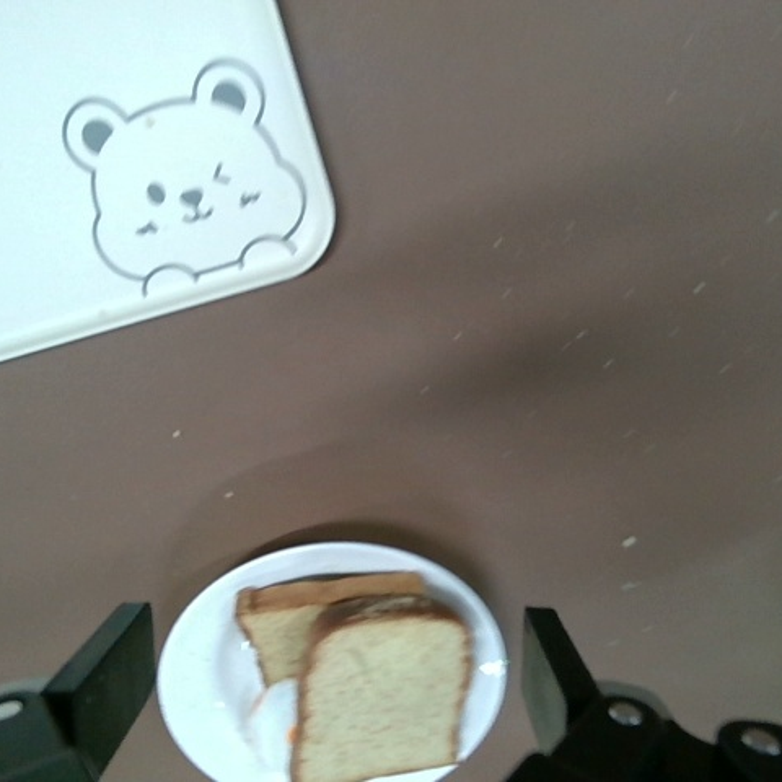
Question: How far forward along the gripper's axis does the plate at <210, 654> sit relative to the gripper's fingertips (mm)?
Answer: 228 mm.

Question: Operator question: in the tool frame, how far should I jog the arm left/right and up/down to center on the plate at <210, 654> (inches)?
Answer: Left 3.9 in and down 5.3 in.

